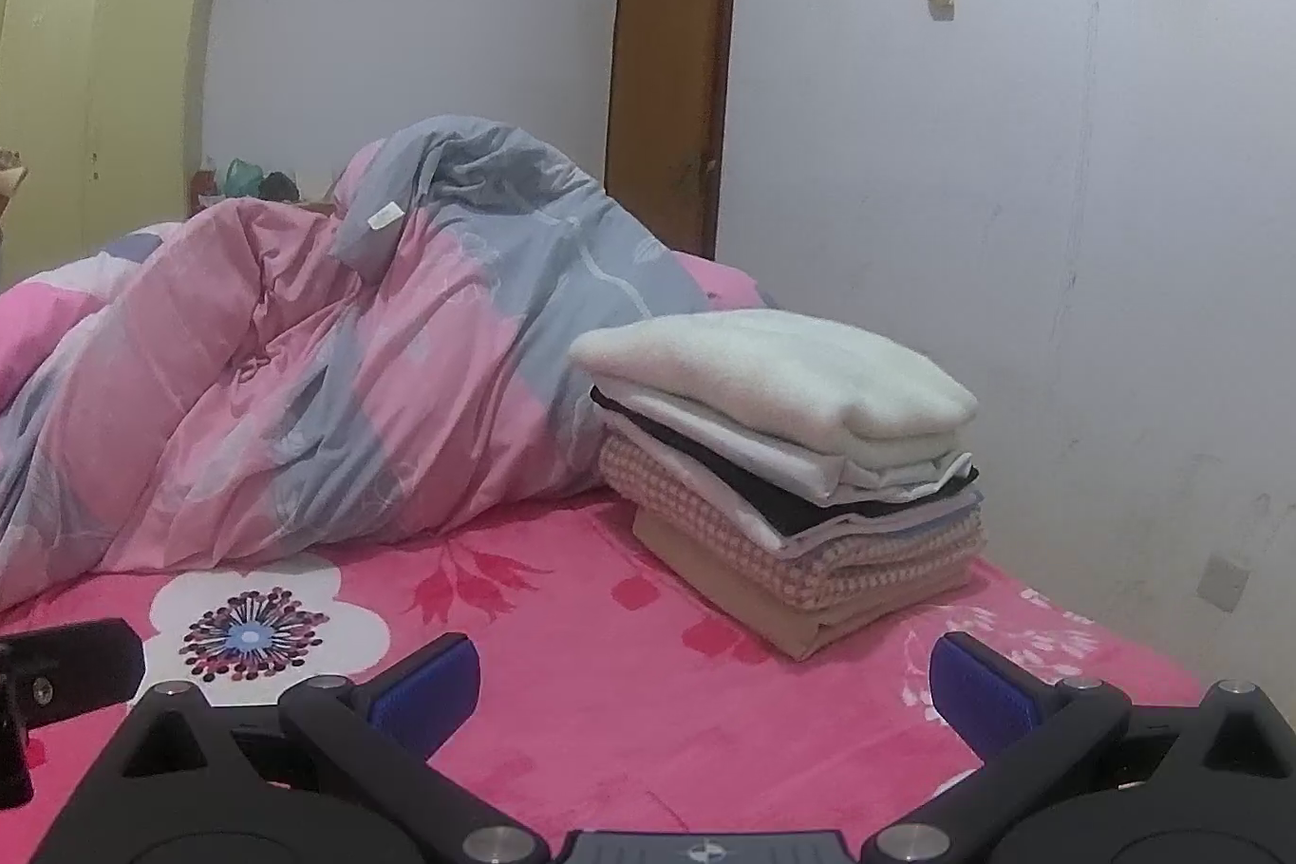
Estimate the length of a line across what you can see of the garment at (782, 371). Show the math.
Actual size ≈ 28.5 cm
Endpoints: (634, 322), (959, 430)
Size in pixels = √((959 - 634)² + (430 - 322)²) = 342 px
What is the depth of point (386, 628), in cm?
52.3
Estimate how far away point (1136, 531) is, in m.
1.15
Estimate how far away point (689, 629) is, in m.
0.56
